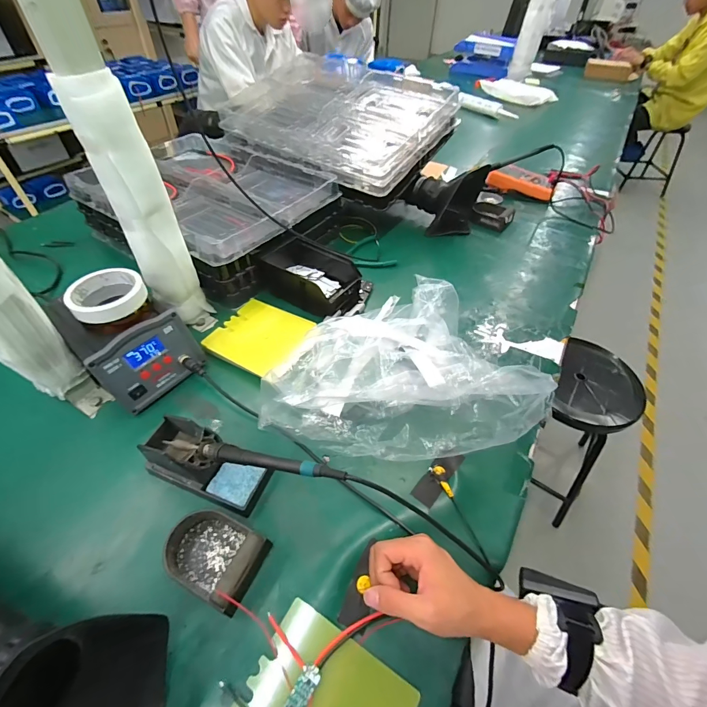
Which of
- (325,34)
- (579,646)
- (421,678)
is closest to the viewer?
(579,646)

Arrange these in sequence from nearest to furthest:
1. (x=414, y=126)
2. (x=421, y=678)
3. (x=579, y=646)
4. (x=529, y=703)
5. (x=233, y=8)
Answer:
(x=579, y=646)
(x=421, y=678)
(x=529, y=703)
(x=414, y=126)
(x=233, y=8)

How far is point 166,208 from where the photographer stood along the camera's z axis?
52.2cm

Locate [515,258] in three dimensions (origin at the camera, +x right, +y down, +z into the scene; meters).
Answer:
(0.390, -0.229, 0.861)

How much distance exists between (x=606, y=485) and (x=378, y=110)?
1.431 metres

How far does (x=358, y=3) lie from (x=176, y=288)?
2.233 metres

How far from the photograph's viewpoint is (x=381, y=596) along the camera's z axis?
32.4cm

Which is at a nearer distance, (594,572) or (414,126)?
(414,126)

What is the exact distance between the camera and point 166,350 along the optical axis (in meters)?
0.526

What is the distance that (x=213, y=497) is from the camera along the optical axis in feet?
1.418

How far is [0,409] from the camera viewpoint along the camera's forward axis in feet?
2.791

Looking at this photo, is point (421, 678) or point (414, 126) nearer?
point (421, 678)

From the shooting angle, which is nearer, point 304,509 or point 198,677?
point 198,677

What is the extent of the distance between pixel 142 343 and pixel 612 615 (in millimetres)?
610

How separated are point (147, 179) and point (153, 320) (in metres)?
0.186

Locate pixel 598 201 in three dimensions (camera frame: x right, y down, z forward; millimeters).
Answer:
(720, -446, 1052)

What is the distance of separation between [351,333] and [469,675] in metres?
0.499

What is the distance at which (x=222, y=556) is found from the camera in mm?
401

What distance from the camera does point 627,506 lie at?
1.266m

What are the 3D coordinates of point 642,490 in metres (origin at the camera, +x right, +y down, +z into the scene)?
(1.055, 0.501, 1.312)

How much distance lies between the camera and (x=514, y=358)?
2.009ft

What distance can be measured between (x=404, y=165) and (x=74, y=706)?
0.936 metres

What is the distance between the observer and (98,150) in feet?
1.408
